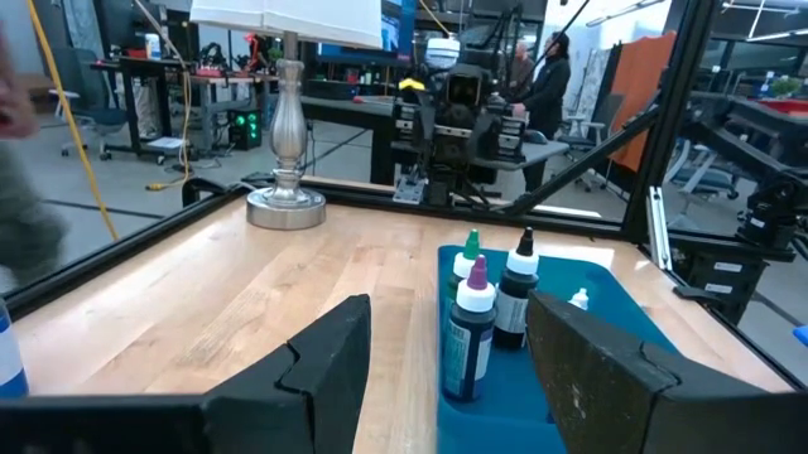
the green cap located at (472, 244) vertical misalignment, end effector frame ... 7.4 centimeters down.
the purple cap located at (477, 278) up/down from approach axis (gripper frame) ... 8.3 centimeters down.
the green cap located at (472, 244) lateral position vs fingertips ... 4.5 centimeters to the right.
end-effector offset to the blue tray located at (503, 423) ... 4.4 centimeters to the right, 12.8 centimeters down and 8.5 centimeters forward.
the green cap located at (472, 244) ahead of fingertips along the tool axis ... 22.8 centimeters.
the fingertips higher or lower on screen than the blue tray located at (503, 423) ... Higher.
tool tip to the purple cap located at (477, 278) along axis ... 18.0 centimeters.
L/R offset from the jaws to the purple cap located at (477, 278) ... 4.2 centimeters to the right.
